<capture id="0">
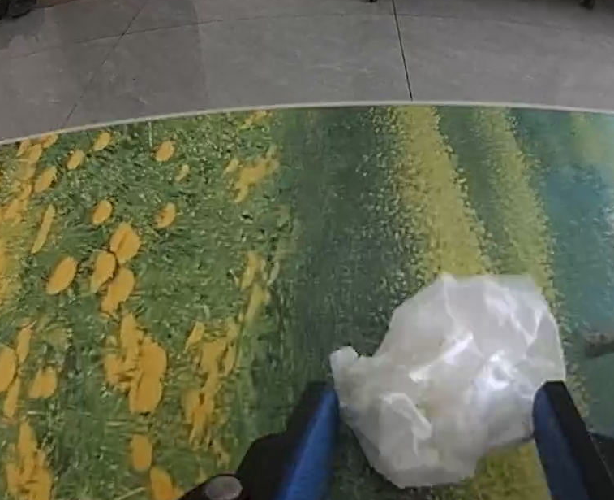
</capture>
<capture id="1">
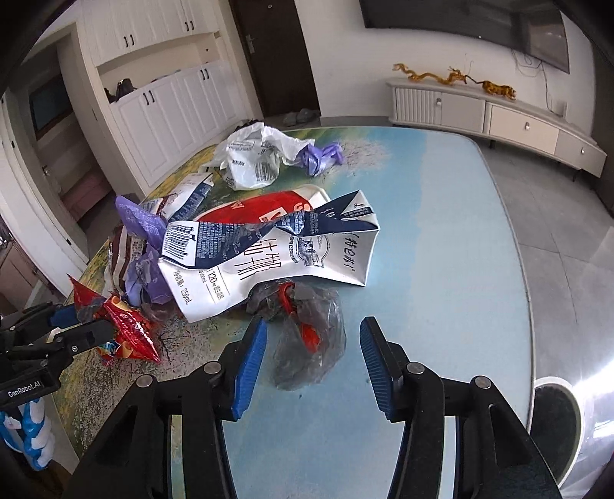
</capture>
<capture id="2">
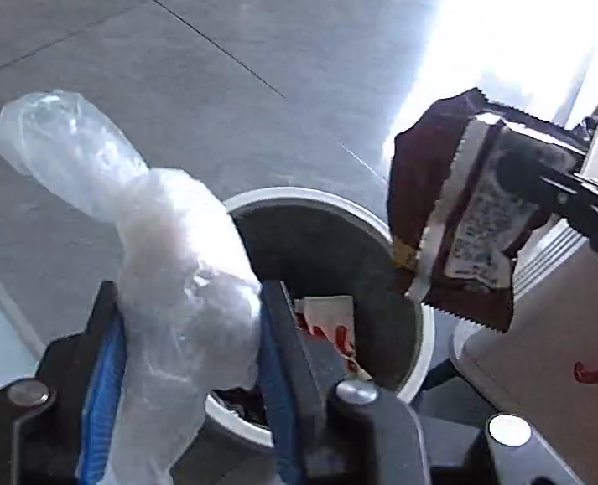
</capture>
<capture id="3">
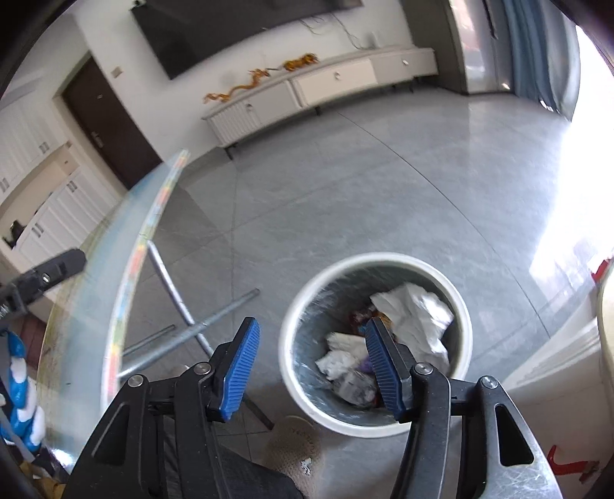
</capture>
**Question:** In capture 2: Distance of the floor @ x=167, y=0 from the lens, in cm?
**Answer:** 100.9cm

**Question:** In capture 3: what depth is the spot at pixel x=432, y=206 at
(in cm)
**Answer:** 68.2cm

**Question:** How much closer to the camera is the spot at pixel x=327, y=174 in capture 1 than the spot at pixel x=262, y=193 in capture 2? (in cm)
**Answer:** 22.2cm

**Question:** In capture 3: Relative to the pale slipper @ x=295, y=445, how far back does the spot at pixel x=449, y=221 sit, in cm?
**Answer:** 24.8cm

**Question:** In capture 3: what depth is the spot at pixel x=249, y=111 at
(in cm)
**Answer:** 131.5cm

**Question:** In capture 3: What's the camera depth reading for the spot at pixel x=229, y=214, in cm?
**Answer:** 106.6cm

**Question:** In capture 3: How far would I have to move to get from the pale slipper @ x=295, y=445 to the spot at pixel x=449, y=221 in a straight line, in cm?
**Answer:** 71.8cm

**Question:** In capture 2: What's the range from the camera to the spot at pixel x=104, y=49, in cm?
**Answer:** 89.0cm

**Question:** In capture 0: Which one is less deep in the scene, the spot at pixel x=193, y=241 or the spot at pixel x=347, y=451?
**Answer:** the spot at pixel x=347, y=451

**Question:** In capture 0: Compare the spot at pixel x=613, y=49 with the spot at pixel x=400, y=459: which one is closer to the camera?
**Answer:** the spot at pixel x=400, y=459

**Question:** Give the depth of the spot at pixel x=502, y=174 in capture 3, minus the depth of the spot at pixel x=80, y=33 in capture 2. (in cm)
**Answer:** -24.9cm

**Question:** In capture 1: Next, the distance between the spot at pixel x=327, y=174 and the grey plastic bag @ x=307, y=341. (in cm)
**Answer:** 20.3cm

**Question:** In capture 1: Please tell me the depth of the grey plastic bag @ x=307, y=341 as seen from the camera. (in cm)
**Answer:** 12.4cm

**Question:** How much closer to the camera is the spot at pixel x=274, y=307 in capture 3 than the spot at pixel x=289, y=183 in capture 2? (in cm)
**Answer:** 16.3cm

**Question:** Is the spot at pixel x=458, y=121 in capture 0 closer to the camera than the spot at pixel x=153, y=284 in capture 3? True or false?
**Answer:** true

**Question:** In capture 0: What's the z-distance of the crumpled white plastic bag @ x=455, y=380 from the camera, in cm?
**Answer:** 11.3cm

